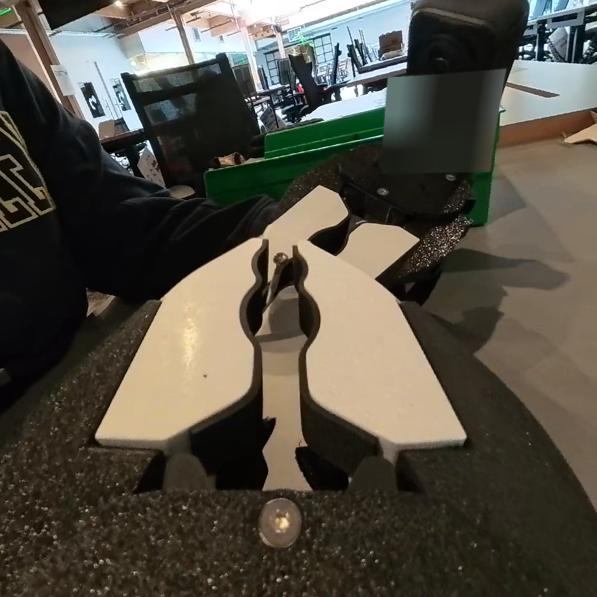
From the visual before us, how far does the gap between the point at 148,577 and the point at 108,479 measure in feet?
0.059

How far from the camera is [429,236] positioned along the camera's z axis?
0.593 ft

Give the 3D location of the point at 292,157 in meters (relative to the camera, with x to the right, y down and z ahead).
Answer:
(-0.008, -0.137, 0.341)

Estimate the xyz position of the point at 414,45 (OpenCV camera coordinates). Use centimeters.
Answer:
(5.2, -11.7, 16.1)

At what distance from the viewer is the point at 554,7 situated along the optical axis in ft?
15.708

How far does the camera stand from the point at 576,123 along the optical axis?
522mm

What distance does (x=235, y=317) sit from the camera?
8.9 cm

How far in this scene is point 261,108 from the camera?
4.669 meters

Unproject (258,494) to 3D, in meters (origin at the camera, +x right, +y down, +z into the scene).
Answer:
(-0.006, 0.027, 0.054)

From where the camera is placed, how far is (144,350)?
79 mm

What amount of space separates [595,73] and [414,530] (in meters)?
1.010

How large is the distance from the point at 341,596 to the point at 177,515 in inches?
0.89

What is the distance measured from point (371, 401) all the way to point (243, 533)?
3.2cm

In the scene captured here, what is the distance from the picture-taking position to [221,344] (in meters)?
0.081

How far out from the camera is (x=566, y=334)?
22.3 cm

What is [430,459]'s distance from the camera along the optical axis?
0.064 metres
